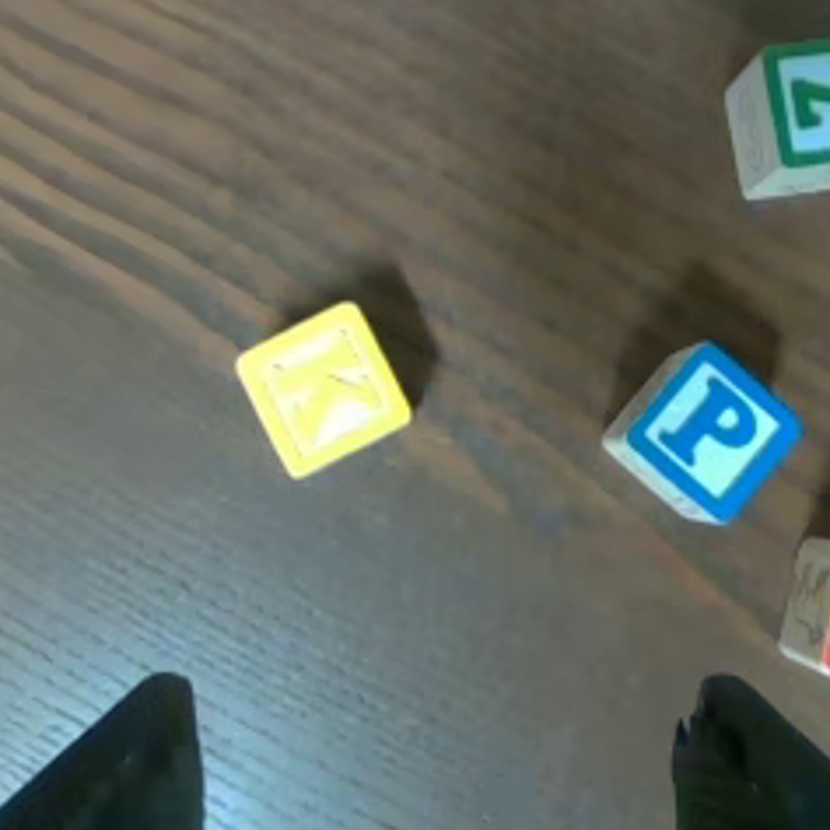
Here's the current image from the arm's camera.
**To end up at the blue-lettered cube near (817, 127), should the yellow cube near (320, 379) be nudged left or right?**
right

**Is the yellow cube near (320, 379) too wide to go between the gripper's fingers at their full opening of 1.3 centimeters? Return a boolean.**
true

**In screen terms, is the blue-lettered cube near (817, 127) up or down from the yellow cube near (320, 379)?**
up

